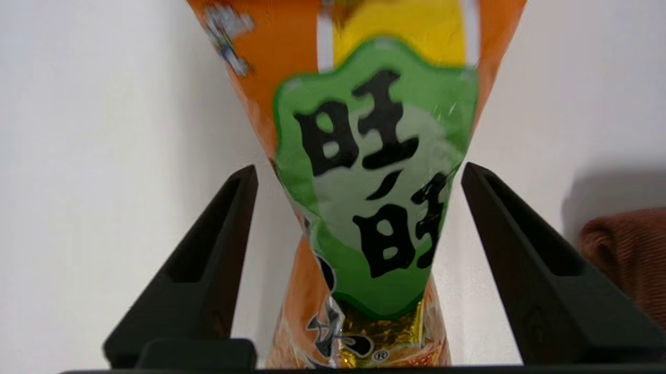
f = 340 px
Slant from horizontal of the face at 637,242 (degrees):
47°
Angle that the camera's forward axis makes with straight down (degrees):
11°
